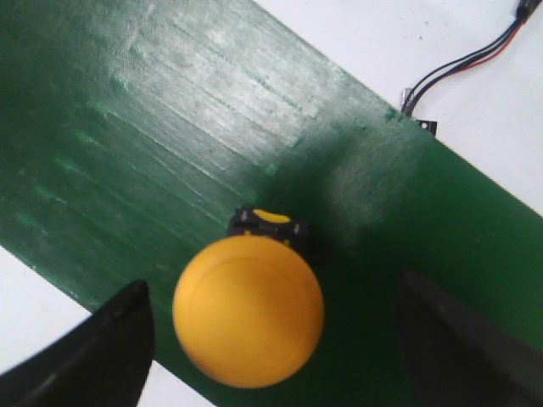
Q1. The long green conveyor belt: how do the jaws need to move on all three axes to get there?
A1. Left by 5.2 cm, up by 3.9 cm, forward by 8.0 cm.

Q2. Estimate the sideways and vertical offset of the yellow button at <249, 307> from the gripper's line of sight.
A2. Left by 0.8 cm, up by 0.7 cm.

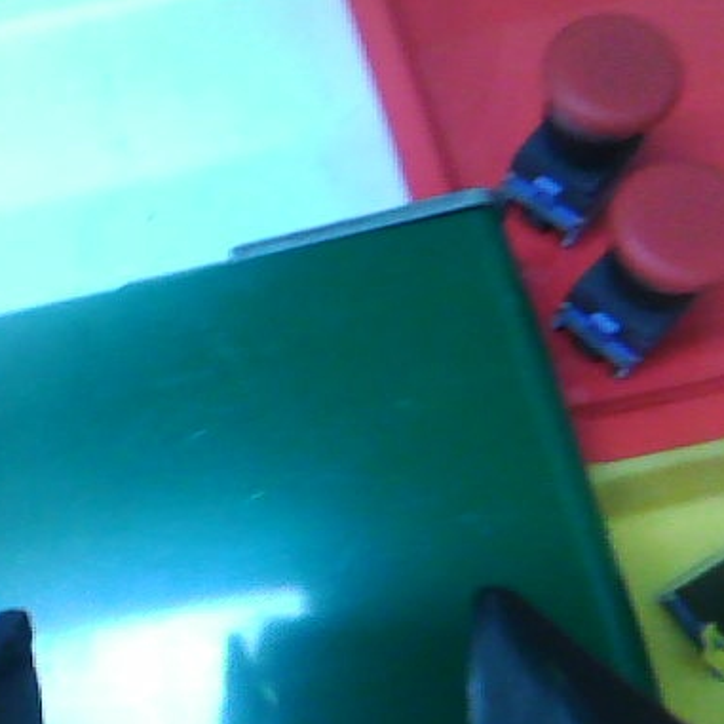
Q3. The red button at <614, 76>: how do the jaws need to move on all three axes to get there?
A3. Right by 9.9 cm, up by 6.7 cm, forward by 18.2 cm.

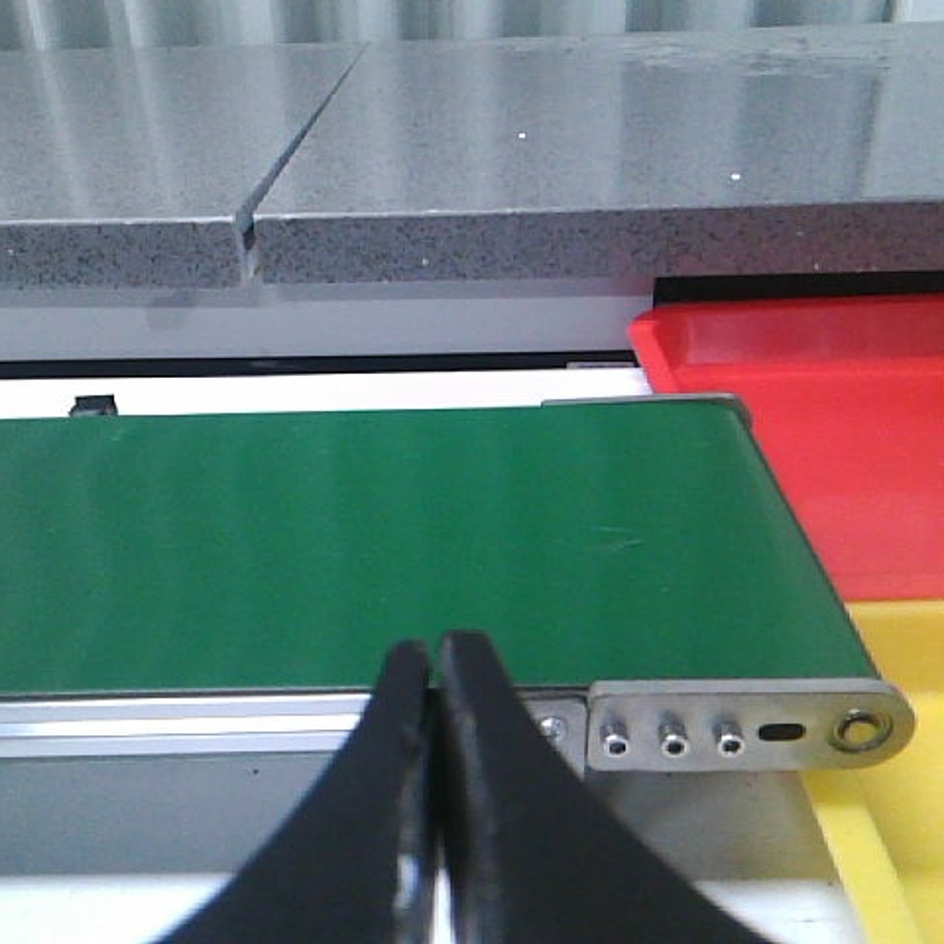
Q4. The yellow tray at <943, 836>: how do the jaws need to move on all three axes to get there?
A4. Right by 14.6 cm, down by 13.5 cm, forward by 13.0 cm.

